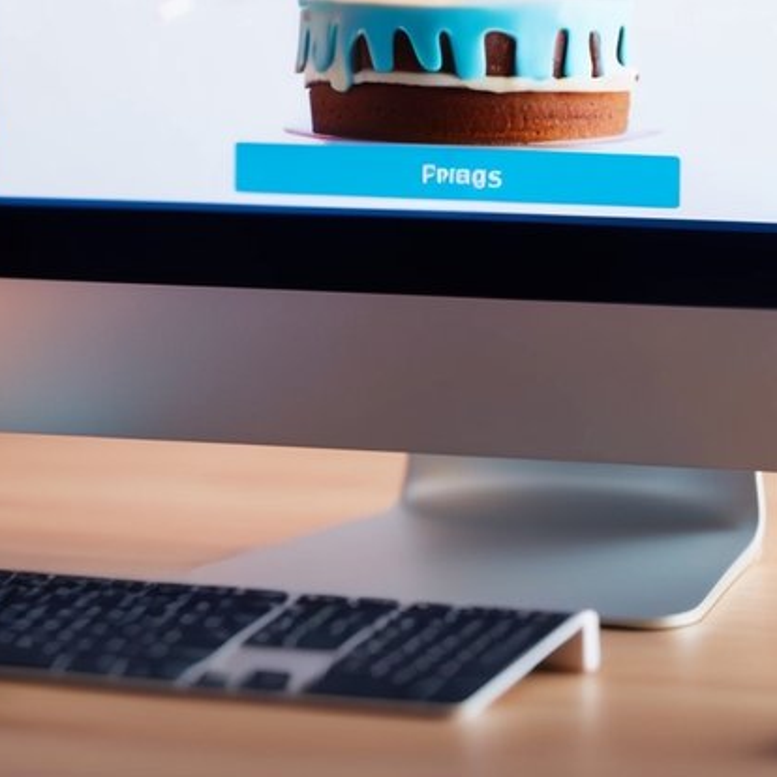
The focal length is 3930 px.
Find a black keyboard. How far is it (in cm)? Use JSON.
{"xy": [136, 637], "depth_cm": 154.7}
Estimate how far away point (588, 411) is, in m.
1.66
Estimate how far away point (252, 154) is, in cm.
169.9
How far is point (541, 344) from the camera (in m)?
1.67
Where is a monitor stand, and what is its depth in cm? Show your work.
Location: (532, 539)
Opposite edges: (194, 575), (764, 530)
Size in the image = √((764 - 194)² + (575 - 530)²) = 572 px
Real size ≈ 25.2 cm
Distance from the camera = focal length × real size / size in the image = 3930 × 25.2 / 572 = 173.1 cm
